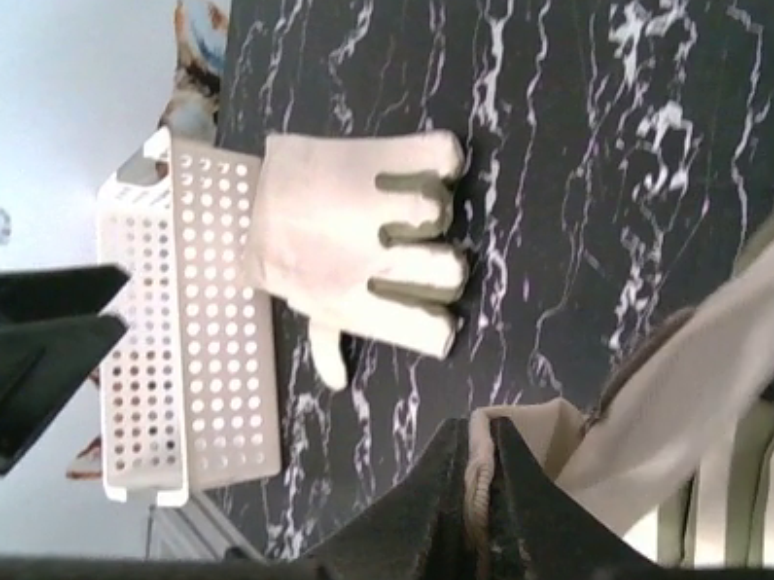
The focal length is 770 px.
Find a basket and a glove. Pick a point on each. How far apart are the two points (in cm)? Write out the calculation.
Basket: pixel (187, 384), depth ≈ 57.7 cm
Glove: pixel (347, 217), depth ≈ 53.4 cm
Gap across the image ≈ 17.7 cm
Depth gap = 57.7 − 53.4 = 4.3 cm
Straight-line distance = √(gap across the image² + depth gap²) = √(17.7² + 4.3²) = 18.2 cm
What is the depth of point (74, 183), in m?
0.727
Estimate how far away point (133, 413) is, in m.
0.735
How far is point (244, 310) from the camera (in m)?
0.619
